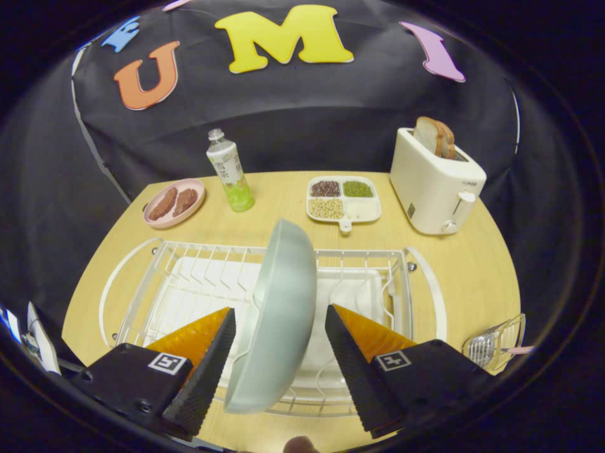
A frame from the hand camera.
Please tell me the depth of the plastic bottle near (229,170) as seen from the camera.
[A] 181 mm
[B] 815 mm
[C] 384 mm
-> C
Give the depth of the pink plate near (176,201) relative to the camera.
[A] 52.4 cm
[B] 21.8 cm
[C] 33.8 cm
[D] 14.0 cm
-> A
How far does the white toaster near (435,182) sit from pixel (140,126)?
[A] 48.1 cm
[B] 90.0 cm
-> B
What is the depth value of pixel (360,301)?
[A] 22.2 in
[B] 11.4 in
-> B
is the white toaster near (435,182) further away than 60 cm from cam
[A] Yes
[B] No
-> B
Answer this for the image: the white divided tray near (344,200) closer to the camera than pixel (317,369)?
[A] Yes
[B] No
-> B
